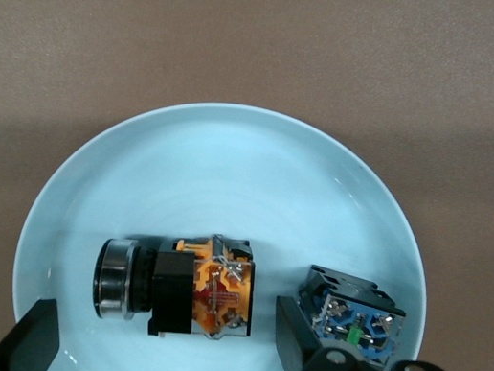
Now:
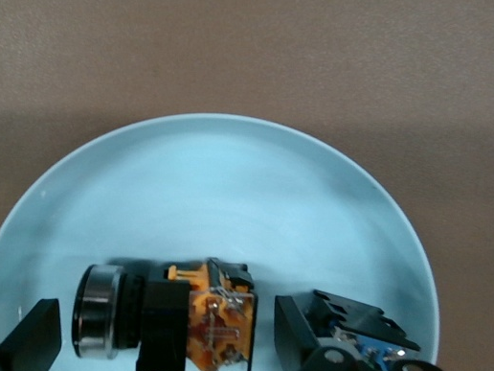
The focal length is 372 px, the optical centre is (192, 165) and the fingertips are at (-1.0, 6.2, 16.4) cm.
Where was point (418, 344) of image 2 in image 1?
[405, 311]
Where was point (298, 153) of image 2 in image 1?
[294, 139]
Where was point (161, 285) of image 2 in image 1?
[170, 254]
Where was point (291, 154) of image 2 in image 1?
[288, 140]
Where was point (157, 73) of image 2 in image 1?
[166, 69]
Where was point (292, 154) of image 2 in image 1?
[289, 140]
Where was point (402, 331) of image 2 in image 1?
[392, 301]
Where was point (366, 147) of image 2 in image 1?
[357, 132]
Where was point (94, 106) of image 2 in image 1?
[111, 100]
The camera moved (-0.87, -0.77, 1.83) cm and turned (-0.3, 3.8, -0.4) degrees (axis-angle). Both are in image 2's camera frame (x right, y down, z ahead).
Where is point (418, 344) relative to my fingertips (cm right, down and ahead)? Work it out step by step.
Match in image 1: (405, 311)
Lens distortion: small
With the camera's turn undone = (405, 311) rotated by (0.3, -3.8, 0.4) degrees = (372, 305)
Disparity in x = 372 - 418 = -46 px
Pixels from centre = 372 - 192 = 180 px
Depth = (focal length * move right - pixels from centre * move ahead) / disparity = (372 * (-0.87) - 180 * 1.83) / (-46) = (-323.64 - 329.4) / (-46) = -653.04 / (-46) = 14.2 cm
Right of the camera = (x - centre x) * depth / focal length = (418 - 192) * 14.2 / 372 = 8.6 cm
Down from the camera = (y - centre y) * depth / focal length = (344 - 165) * 14.2 / 372 = 6.8 cm
Offset = (right, down, depth) - fingertips = (8.6, 6.8, 14.2) - (-1.0, 6.2, 16.4) = (9.6, 0.6, -2.2) cm
Between the fingers? no
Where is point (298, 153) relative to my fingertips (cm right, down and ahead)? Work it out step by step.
Match in image 1: (294, 139)
Lens distortion: small
With the camera's turn undone = (294, 139) rotated by (0.3, -3.8, 0.4) degrees = (268, 138)
Disparity in x = 268 - 298 = -30 px
Pixels from centre = 268 - 192 = 76 px
Depth = (focal length * move right - pixels from centre * move ahead) / disparity = (372 * (-0.87) - 76 * 1.83) / (-30) = (-323.64 - 139.08) / (-30) = -462.72 / (-30) = 15.4 cm
Right of the camera = (x - centre x) * depth / focal length = (298 - 192) * 15.4 / 372 = 4.4 cm
Down from the camera = (y - centre y) * depth / focal length = (153 - 165) * 15.4 / 372 = -0.5 cm
Offset = (right, down, depth) - fingertips = (4.4, -0.5, 15.4) - (-1.0, 6.2, 16.4) = (5.4, -6.7, -1.0) cm
Between the fingers? no
